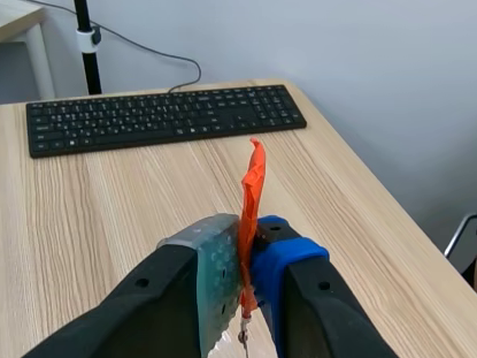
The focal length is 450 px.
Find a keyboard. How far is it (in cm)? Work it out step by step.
Position in the image: (72, 127)
Edges: (28, 131), (293, 101)
Span in pixels = √((293 − 28)² + (131 − 101)²) = 267 px
True span ≈ 41.8 cm
Depth = focal length × true span / span in pixels = 450 × 41.8 / 267 = 70.4 cm
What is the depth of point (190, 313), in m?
0.100
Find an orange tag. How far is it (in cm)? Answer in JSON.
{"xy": [249, 226], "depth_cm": 12.0}
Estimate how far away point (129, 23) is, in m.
0.880
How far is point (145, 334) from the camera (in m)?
0.081
